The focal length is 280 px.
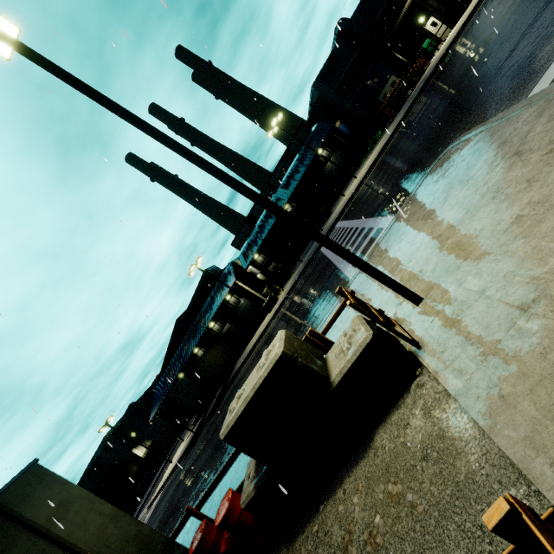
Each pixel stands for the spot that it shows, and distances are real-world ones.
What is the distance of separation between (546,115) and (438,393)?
5.06 m

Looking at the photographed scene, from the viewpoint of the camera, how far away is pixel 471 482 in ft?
8.84

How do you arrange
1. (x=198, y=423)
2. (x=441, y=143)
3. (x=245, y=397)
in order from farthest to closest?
(x=198, y=423) → (x=441, y=143) → (x=245, y=397)

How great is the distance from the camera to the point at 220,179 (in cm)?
480

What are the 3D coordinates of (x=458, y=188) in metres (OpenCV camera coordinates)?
(4.05, -1.98, 6.18)

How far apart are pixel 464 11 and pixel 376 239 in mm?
28848

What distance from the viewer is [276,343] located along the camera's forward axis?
4770 millimetres

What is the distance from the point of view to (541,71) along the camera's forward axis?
6344 millimetres

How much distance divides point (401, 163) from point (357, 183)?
10758mm

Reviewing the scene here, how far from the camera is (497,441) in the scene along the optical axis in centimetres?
255

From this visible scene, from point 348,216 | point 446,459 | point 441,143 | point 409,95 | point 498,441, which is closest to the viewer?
point 498,441

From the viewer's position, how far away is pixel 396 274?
6527 millimetres

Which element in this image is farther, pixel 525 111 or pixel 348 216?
pixel 348 216

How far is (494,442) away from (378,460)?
1728 mm

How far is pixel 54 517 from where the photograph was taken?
19.3ft

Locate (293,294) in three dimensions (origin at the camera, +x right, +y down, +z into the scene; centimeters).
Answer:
(137, 152, 2377)

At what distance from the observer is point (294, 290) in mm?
24359

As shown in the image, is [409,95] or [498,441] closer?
[498,441]

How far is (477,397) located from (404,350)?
4.74ft

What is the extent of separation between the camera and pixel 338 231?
20.5 meters

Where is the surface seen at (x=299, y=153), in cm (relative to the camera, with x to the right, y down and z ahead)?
(347, -1863, 4184)

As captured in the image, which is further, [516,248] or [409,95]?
[409,95]

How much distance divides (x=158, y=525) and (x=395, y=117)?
39516 mm
